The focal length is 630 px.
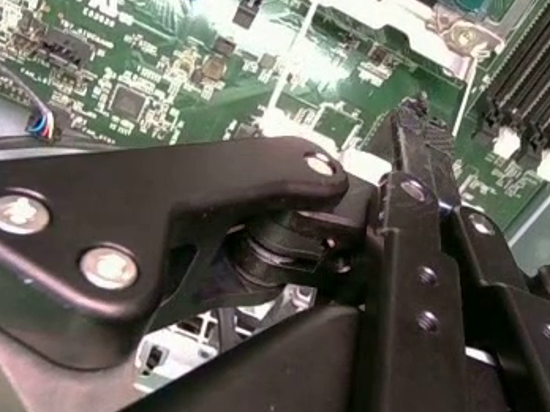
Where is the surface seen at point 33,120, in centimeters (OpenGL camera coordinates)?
(-8.7, 3.1, -24.1)

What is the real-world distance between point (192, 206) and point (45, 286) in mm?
27

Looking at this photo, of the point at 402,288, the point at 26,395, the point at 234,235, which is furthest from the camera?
the point at 234,235

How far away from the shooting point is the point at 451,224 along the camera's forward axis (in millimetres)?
124

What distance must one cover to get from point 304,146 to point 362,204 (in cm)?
1.6

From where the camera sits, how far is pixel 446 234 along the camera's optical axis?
0.122 metres

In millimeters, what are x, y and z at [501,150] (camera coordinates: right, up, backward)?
(83, 20, -220)

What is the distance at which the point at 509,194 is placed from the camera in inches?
9.93

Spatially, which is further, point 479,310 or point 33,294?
point 479,310

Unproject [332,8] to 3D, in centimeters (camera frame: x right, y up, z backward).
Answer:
(2.0, 7.0, -21.7)

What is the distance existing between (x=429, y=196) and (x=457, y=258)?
14mm

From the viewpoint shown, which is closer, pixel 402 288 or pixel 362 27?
pixel 402 288

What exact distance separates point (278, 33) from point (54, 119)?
0.088 metres

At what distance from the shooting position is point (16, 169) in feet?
0.264

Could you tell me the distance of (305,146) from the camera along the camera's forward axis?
4.66 inches

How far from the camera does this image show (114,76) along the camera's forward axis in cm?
24.2

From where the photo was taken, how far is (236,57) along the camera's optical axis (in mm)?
232

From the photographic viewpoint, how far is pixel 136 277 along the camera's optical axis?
0.074 metres

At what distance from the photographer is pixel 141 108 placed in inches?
9.77

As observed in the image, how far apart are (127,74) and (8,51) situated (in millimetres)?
43

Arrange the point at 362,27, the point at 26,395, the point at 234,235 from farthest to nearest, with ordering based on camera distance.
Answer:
the point at 362,27 > the point at 234,235 > the point at 26,395

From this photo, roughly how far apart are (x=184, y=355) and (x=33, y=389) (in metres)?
0.148

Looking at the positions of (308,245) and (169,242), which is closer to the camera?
(169,242)
